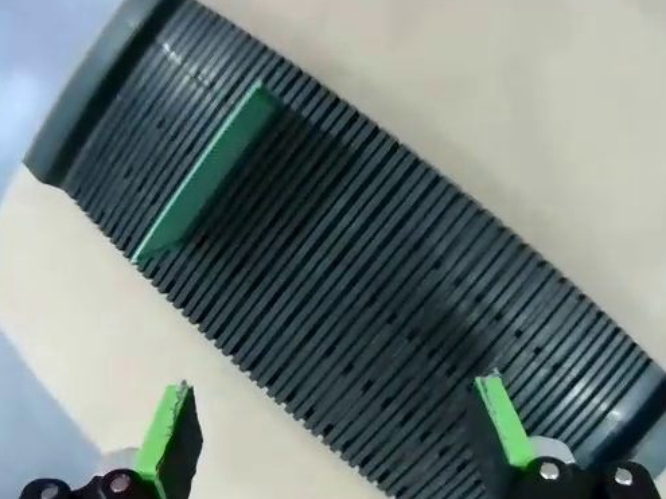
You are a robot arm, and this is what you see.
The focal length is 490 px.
**So is the spot at pixel 23,406 further from the camera than 97 cm, would you say? Answer yes or no.**
yes

**So is the rack at 365,289 further from the camera than 10 cm, would you say? Answer yes or no.**
yes

**So is the PCB at 205,174 further from the camera than 60 cm, would you say? Answer yes or no.**
no

**So is the spot at pixel 174,241 further from the camera than 22 cm, would you say? Answer yes or no.**
yes

**So is the spot at pixel 191,233 further from the camera than 70 cm, would you say? Answer yes or no.**
no

**So is the spot at pixel 219,92 further from the camera than 50 cm, would you say? Answer yes or no.**
no

**From the camera's point of view, is the spot at pixel 253,39 more than 20 cm away? Answer yes or no.**
yes

